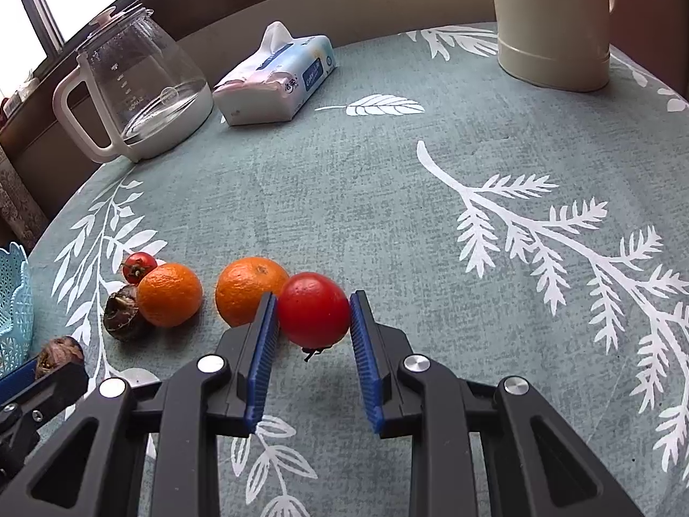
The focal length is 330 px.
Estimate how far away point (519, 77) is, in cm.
24.6
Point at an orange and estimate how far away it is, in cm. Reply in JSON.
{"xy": [240, 287], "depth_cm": 14.3}
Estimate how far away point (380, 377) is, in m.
0.072
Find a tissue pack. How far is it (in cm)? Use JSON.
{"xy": [269, 85], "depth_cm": 29.5}
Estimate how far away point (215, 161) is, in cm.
29.6
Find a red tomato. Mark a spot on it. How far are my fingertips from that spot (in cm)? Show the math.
Where the fingertips would meet: pixel (316, 307), depth ~ 12.9 cm
Red tomato: pixel (315, 319), depth ~ 10.9 cm
Forward = object depth - fingertip depth = 10.9 - 12.9 = -2.0 cm
Right of the fingertips ~ -0.1 cm
Down from the fingertips ~ -0.2 cm
Total distance = sqrt(forward**2 + right**2 + down**2) = sqrt((-2.0)**2 + (-0.1)**2 + (-0.2)**2) = 2.0 cm
